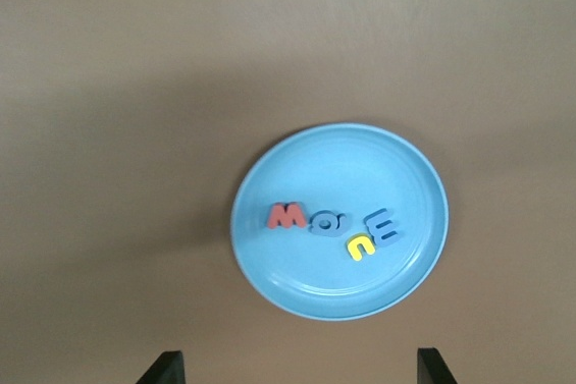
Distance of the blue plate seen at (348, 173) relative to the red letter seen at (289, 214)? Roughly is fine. 0.06 m.
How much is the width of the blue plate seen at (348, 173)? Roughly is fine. 0.19 m.
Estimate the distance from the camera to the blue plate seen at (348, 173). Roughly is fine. 0.35 m.
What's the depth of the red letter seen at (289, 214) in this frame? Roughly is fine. 0.36 m.
